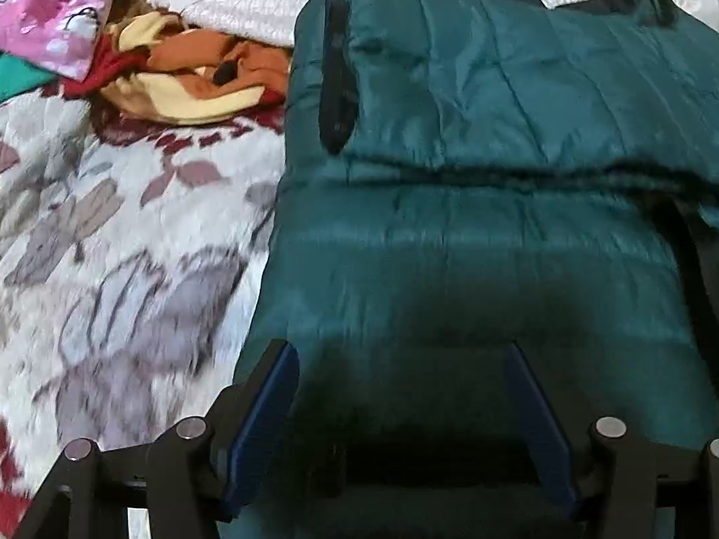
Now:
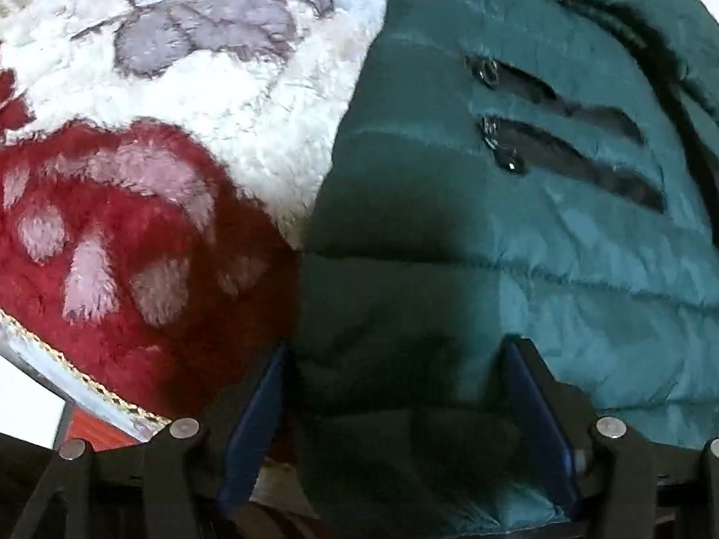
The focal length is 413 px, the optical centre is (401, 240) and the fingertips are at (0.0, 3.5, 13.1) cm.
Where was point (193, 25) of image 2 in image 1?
[97, 403]
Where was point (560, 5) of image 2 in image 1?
[525, 205]
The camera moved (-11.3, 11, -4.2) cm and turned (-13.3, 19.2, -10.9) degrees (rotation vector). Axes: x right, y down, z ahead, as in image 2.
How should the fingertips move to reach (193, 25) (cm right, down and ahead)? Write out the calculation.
Same point in image 1: (97, 403)
Lens distortion: too large to triangulate
Estimated depth ≈ 14.4 cm
Right of the camera ≈ -9.0 cm
Down from the camera ≈ -9.3 cm
From the fingertips = (right, down, depth) − fingertips = (-9.0, -9.3, 14.4) − (0.0, 3.5, 13.1) = (-9.0, -12.8, 1.3) cm
Is that point where the fingertips would close? no
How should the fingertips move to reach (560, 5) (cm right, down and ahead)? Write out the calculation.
Same point in image 1: (525, 205)
Lens distortion: too large to triangulate
Estimated depth ≈ 24.1 cm
Right of the camera ≈ 11.2 cm
Down from the camera ≈ -16.6 cm
From the fingertips = (right, down, depth) − fingertips = (11.2, -16.6, 24.1) − (0.0, 3.5, 13.1) = (11.2, -20.1, 11.0) cm
Is that point where the fingertips would close? no
